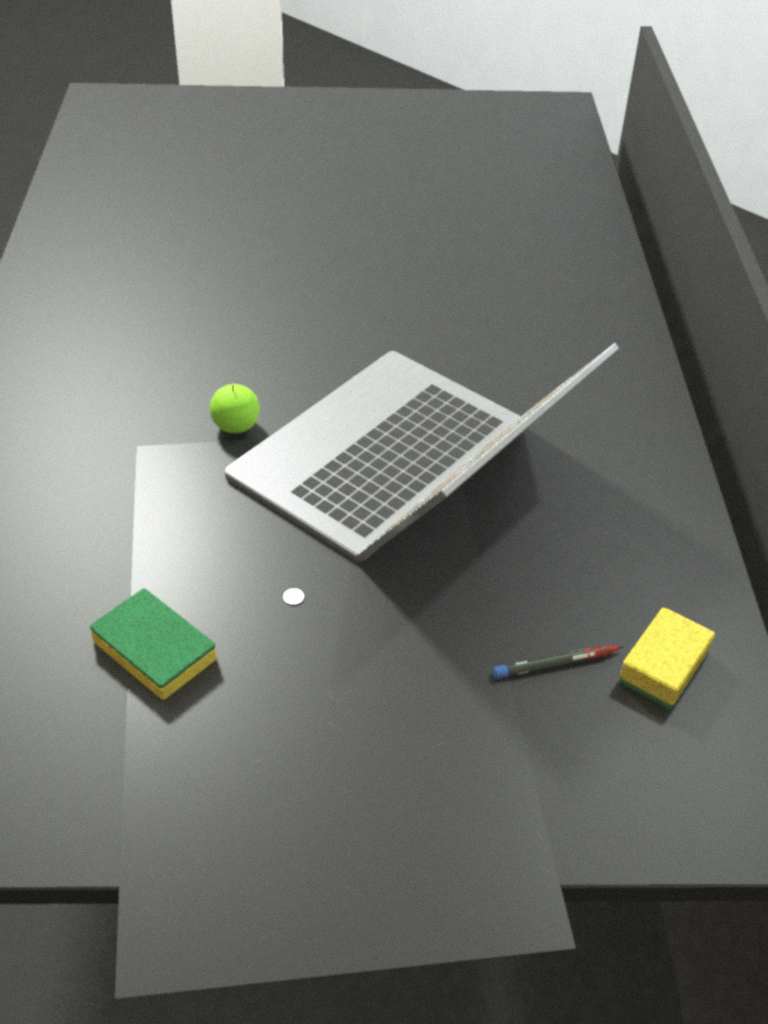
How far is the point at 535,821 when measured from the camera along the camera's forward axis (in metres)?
1.06

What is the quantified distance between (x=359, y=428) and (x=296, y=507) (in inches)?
6.11

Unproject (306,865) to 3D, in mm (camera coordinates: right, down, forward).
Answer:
(-67, 308, 1019)

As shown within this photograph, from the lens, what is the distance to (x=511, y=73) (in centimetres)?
381.8

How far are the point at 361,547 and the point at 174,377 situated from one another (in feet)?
1.29

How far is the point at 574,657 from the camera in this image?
1179 mm

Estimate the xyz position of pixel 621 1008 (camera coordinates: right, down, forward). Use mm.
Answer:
(359, 750, 1768)

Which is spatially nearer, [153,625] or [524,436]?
[153,625]

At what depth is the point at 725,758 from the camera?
111.0 centimetres

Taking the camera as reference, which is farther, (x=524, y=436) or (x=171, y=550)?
(x=524, y=436)

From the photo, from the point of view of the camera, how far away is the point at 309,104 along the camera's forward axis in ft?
6.76

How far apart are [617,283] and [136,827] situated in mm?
1044

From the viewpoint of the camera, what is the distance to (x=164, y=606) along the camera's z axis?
119.4 centimetres

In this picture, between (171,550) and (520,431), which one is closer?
(520,431)

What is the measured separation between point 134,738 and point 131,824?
92mm

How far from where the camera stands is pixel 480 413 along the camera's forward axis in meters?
1.44

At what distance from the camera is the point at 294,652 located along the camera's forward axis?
3.893 ft
